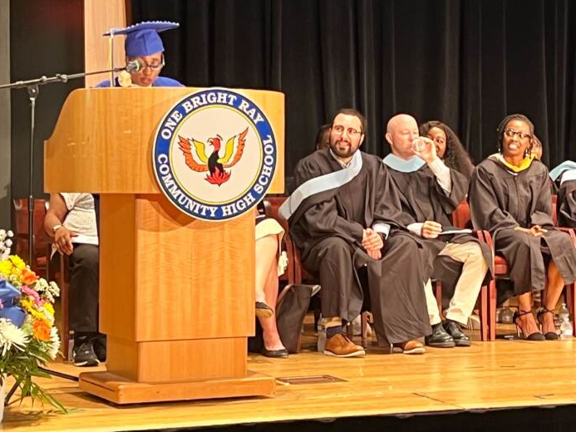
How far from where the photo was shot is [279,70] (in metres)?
7.58

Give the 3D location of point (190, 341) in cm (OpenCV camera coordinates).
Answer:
(-32, 42, 381)

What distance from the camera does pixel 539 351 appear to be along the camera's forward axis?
5495mm

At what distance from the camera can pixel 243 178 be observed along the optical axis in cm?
374

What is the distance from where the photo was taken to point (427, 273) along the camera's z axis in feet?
19.0

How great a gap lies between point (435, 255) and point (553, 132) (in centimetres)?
288

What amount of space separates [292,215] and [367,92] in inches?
91.3

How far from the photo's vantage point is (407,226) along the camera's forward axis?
5.93m

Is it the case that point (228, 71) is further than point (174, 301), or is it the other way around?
point (228, 71)

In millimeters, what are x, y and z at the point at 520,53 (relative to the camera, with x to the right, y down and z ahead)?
(1723, -1203, 8411)

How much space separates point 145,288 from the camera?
3700mm

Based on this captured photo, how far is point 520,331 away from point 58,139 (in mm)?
3152

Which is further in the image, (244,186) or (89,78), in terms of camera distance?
(89,78)

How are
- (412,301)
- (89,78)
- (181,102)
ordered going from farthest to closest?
(89,78)
(412,301)
(181,102)

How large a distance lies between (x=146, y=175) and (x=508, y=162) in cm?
324

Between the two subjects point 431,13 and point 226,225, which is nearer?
point 226,225

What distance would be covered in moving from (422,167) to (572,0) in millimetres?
3053

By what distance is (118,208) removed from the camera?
12.6ft

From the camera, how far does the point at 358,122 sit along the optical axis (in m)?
5.80

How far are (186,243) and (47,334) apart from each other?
1.85 ft

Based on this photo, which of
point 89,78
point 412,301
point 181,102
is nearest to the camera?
point 181,102

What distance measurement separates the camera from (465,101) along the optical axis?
8.25m

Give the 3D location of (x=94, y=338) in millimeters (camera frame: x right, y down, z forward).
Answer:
(-890, 563, 5300)
